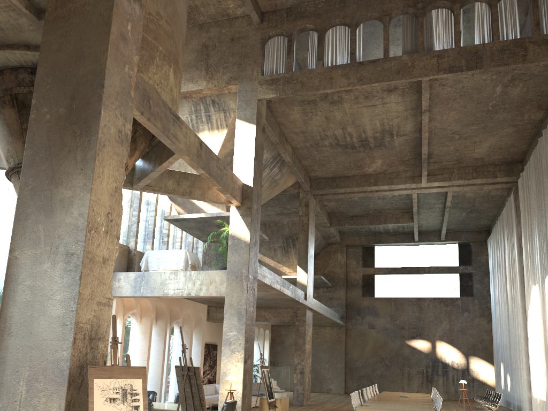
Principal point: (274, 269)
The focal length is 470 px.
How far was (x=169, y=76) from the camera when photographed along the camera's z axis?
9.14 m

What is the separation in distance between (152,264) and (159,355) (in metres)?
3.71

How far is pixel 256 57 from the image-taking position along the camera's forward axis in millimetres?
13358

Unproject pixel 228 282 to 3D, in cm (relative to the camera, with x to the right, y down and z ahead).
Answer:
(-118, 36, 1223)

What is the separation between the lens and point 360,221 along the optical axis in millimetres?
24622

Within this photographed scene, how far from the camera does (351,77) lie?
12347 mm

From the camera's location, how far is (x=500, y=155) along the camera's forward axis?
17.2 meters

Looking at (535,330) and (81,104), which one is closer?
(81,104)

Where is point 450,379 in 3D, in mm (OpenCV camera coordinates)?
(9595, 6018, 25590)

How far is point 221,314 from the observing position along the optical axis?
20.0 meters

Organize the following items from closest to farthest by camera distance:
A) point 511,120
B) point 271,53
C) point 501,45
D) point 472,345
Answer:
point 501,45 < point 271,53 < point 511,120 < point 472,345

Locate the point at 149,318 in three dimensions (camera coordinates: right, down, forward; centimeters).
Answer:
(-412, 162, 1552)

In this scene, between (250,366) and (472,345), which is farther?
(472,345)

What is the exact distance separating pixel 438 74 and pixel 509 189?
1060 cm

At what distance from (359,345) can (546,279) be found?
14346 millimetres

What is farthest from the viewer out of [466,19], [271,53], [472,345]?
[472,345]

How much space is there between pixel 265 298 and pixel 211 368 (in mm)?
5671

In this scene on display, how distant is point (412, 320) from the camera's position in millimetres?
26791

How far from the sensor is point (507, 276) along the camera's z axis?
2015 cm

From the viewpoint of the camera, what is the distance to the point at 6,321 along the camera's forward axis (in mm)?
5449

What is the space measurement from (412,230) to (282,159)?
1202 centimetres

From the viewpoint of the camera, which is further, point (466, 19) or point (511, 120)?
point (466, 19)

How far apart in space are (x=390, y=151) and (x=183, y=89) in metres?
7.75
